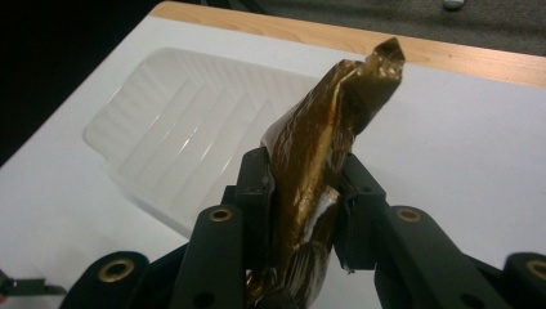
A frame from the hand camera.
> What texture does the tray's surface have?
It has raised parallel ridges.
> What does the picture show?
A black gripper holds a shiny, crinkled gold-brown wrapped item above a white table with a translucent ridged tray on it.
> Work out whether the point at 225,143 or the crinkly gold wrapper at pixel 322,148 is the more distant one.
the point at 225,143
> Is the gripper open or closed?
It is closed around an item.
